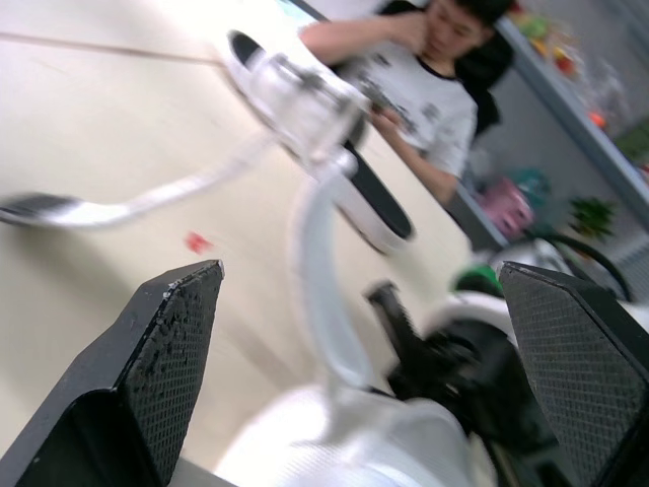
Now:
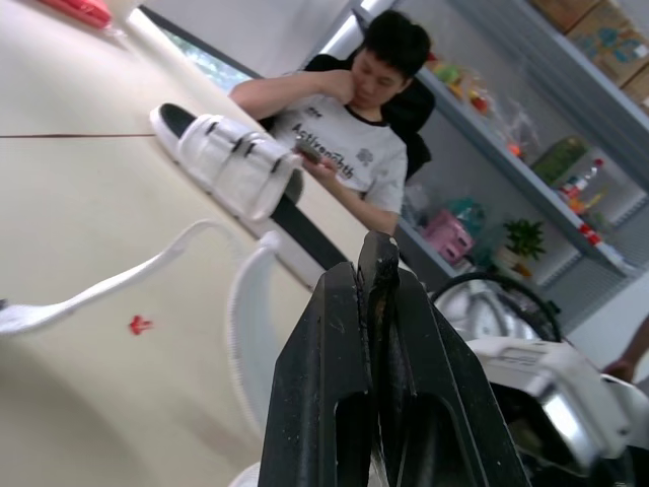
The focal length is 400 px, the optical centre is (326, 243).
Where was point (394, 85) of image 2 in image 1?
[471, 36]
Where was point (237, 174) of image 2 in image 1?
[302, 110]
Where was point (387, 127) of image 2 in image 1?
[458, 82]
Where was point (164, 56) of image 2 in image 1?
out of view
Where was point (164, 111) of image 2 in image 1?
[233, 38]
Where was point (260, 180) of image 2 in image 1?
[324, 118]
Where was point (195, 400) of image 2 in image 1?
[246, 321]
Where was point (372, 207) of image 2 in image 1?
[432, 167]
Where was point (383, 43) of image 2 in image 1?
out of view
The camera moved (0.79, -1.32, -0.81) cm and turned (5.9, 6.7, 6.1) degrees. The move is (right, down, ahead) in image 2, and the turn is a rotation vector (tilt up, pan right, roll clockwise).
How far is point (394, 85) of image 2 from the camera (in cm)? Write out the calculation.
Same point in image 1: (471, 36)
Lens distortion: small
Without the rotation = (471, 36) rotated by (-5.9, -6.7, -6.1) degrees = (396, 81)
Parallax in y = 81 - 85 = -4 px, too small to triangulate
Depth by eye ~ 106.0 cm
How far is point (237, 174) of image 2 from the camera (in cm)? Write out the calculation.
Same point in image 1: (302, 110)
Lens distortion: small
Without the rotation = (302, 110) rotated by (-5.9, -6.7, -6.1) degrees = (244, 158)
Parallax in y = 158 - 174 = -16 px
Pixels from centre = 158 - 243 = -85 px
Depth = (focal length * move down - pixels from centre * move ahead) / parallax = (400 * (-1.32) - (-85) * (-0.81)) / (-16) = (-528 - 68.85) / (-16) = -596.85 / (-16) = 37.3 cm
